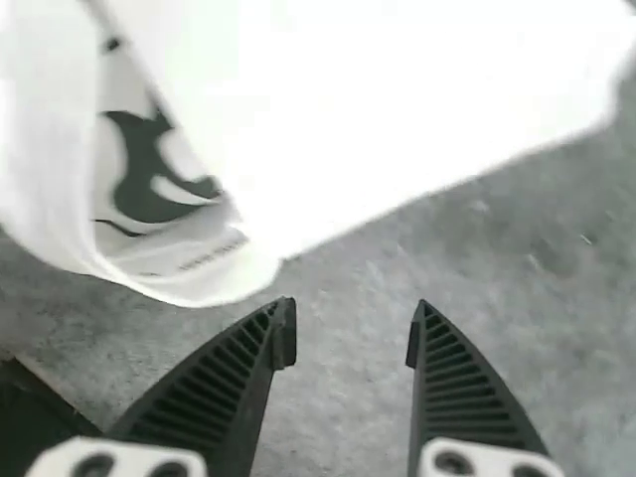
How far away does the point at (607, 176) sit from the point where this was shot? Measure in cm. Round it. About 17 cm
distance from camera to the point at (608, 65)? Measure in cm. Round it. About 16 cm
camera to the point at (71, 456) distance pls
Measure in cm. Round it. About 7 cm
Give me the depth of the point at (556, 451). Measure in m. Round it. About 0.25 m
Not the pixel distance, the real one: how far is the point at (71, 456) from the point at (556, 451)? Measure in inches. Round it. About 10 in
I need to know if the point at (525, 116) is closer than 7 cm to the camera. No
